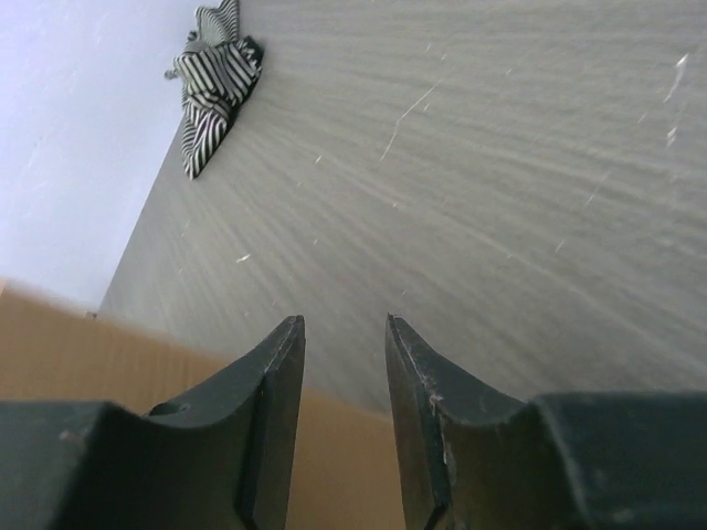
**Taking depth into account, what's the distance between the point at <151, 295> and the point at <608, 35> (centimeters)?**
Roughly 57.2 cm in a straight line.

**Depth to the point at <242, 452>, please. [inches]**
2.6 in or so.

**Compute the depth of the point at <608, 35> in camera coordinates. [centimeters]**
Roughly 19.9 cm.

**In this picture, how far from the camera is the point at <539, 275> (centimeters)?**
It's 19.3 cm away.

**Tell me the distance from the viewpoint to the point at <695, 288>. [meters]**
About 0.150 m from the camera.

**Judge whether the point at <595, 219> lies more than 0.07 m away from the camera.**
yes

